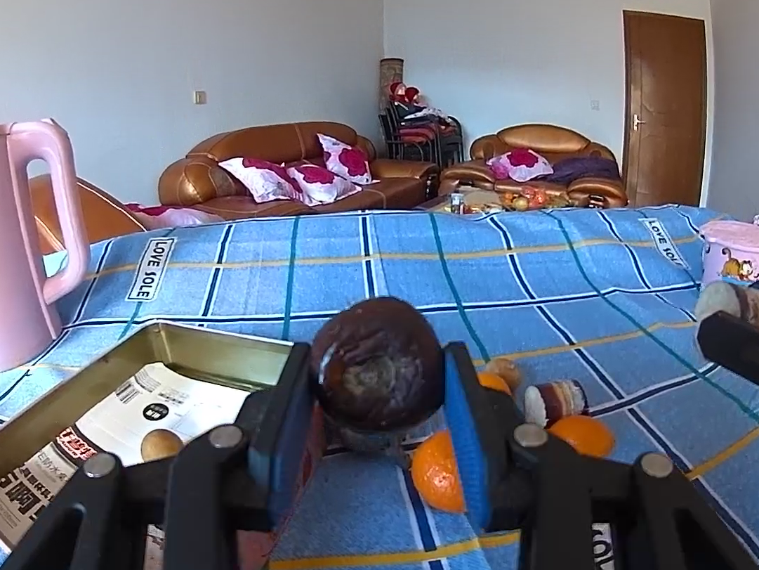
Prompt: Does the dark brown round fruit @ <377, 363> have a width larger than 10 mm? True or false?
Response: True

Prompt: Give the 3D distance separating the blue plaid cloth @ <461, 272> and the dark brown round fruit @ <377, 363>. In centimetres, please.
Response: Close to 34 cm.

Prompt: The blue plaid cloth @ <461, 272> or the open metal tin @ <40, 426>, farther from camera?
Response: Probably the blue plaid cloth.

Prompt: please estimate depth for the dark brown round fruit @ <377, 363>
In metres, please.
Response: Estimated at 0.10 m.

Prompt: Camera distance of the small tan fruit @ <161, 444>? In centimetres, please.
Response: Roughly 19 cm.

